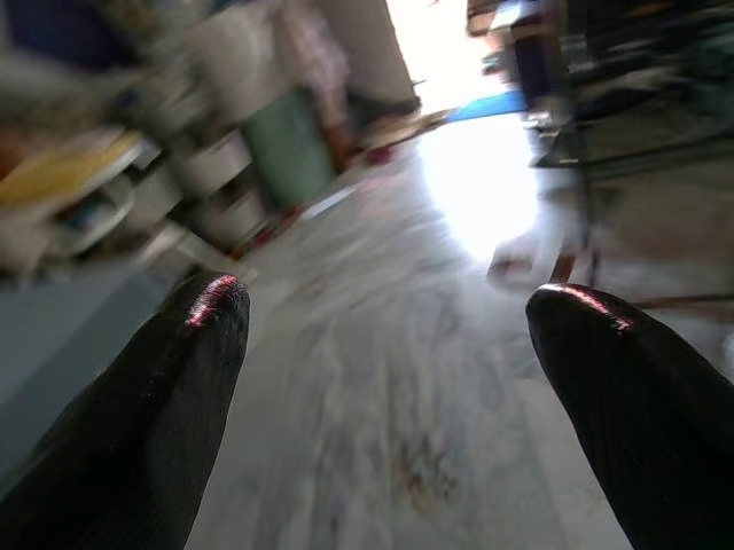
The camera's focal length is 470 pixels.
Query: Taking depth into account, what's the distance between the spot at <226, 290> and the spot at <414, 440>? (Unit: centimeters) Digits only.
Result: 101.6
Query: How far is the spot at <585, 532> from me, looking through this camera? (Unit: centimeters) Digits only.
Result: 78.4
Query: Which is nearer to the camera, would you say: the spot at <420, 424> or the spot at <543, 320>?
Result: spot at <543, 320>
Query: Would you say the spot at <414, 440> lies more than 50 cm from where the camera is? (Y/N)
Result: Y.
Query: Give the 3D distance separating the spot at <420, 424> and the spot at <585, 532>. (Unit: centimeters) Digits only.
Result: 38.2
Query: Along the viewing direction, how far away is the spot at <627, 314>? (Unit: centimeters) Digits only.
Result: 7.9
